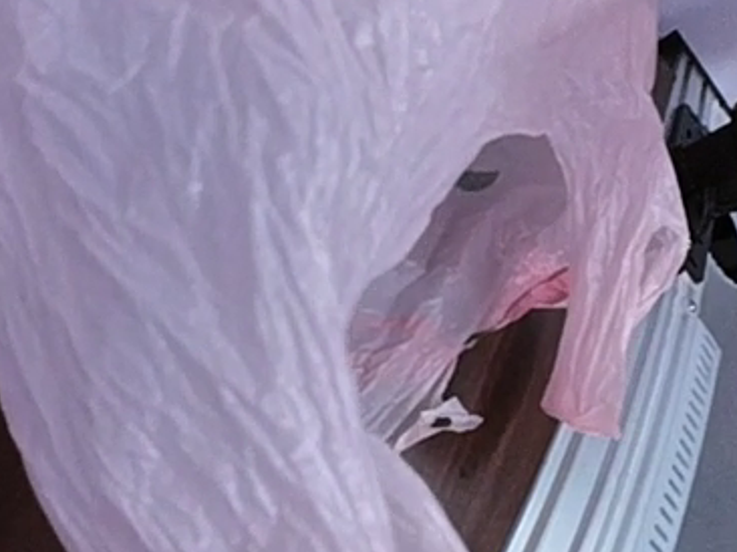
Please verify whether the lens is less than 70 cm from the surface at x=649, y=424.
Yes.
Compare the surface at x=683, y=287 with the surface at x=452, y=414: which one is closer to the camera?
The surface at x=452, y=414.
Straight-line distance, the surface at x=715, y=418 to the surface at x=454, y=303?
26.8 cm.
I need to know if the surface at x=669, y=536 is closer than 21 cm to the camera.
No.
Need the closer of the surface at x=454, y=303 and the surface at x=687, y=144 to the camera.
The surface at x=454, y=303.
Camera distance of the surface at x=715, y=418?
44.4 cm.
